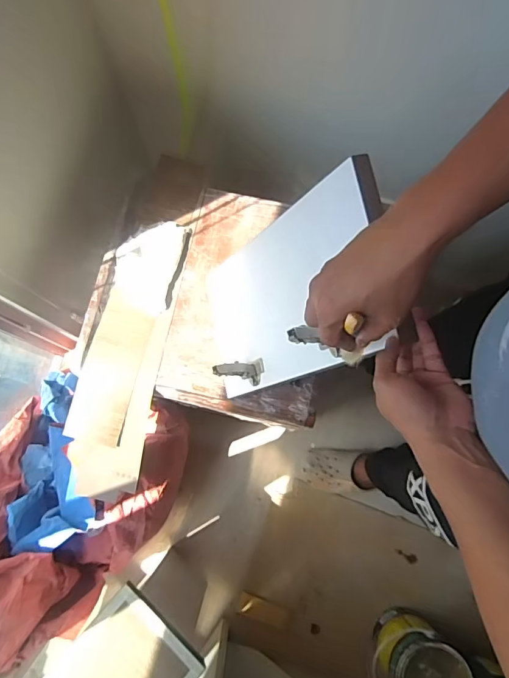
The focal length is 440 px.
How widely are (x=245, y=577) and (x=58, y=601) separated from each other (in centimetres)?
51.4

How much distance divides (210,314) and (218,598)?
32.56 inches

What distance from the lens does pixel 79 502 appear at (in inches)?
35.69

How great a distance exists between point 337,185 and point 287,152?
0.555 meters

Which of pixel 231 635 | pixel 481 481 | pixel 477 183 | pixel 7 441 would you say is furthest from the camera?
pixel 231 635

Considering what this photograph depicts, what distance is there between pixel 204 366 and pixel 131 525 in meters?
0.424

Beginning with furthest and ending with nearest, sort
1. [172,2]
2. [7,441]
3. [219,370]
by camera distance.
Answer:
1. [7,441]
2. [172,2]
3. [219,370]

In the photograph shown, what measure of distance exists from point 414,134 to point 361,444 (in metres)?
0.828

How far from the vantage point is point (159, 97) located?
1086mm

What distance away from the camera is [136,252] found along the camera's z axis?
2.803ft

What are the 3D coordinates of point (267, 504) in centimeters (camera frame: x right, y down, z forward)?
(3.5, 47.0, 127.2)

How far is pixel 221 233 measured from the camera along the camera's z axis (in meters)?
0.881

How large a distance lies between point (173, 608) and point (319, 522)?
1.469ft

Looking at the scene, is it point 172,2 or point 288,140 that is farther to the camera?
point 288,140

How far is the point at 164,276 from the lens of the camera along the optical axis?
2.772 feet

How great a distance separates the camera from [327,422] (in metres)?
1.347

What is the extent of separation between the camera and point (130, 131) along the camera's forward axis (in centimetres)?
111.1

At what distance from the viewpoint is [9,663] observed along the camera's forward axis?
81.9 cm

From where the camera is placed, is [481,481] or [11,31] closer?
[481,481]

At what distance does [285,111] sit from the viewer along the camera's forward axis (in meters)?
0.953

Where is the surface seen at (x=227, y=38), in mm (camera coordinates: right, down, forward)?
(-52, -569, 821)

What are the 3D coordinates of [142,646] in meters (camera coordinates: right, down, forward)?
(-0.201, 0.546, 0.790)

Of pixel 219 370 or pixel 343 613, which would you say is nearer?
pixel 219 370
